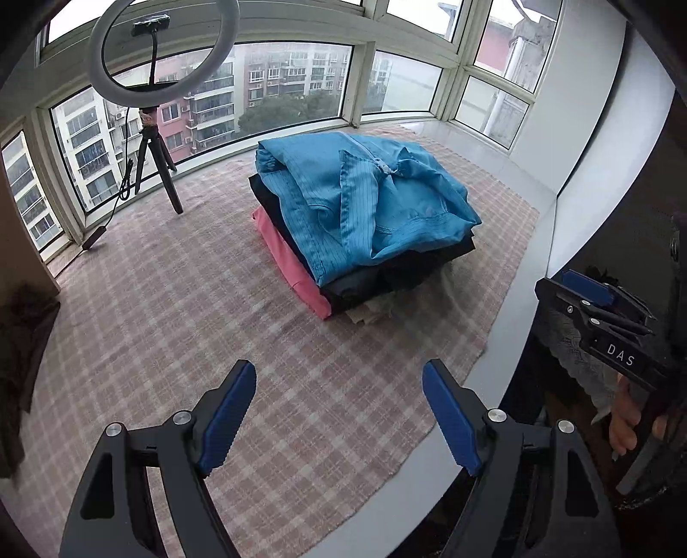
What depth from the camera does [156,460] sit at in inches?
2.27

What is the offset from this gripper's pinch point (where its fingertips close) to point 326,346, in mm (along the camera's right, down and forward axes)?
(-16, 37, 205)

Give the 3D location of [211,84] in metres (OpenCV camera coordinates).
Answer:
(-0.301, -0.481, 0.423)

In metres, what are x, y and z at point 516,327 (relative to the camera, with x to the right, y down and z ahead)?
(0.323, 0.068, 0.405)

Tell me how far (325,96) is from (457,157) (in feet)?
1.713

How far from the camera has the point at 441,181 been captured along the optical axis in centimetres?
33.7

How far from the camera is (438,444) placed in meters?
0.273

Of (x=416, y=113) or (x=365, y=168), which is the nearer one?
(x=365, y=168)

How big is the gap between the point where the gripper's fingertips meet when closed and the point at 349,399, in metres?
0.193

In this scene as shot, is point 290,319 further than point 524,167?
No

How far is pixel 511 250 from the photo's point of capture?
0.539 metres

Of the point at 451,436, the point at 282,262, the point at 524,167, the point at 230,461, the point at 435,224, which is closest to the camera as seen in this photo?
the point at 451,436

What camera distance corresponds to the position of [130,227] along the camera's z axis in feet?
1.381

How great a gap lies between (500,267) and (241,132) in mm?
725

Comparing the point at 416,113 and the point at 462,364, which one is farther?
the point at 416,113

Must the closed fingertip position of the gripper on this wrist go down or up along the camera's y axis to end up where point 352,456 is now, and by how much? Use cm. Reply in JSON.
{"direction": "down", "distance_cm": 15.3}

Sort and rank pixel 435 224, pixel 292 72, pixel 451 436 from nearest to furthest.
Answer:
pixel 451 436 < pixel 435 224 < pixel 292 72

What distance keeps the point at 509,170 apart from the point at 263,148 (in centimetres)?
108.3

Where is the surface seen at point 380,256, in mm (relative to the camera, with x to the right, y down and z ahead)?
(43, -36, 278)

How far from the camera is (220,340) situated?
318 mm

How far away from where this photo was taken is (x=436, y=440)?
0.906 feet

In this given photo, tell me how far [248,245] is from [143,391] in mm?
282

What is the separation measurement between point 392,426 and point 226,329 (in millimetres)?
244

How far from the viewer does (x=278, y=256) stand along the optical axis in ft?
1.280

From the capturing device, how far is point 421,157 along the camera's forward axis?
1.264 ft

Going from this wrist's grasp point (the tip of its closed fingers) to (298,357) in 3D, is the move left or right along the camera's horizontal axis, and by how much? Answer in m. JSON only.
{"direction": "left", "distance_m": 0.052}

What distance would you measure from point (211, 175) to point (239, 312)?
39.5cm
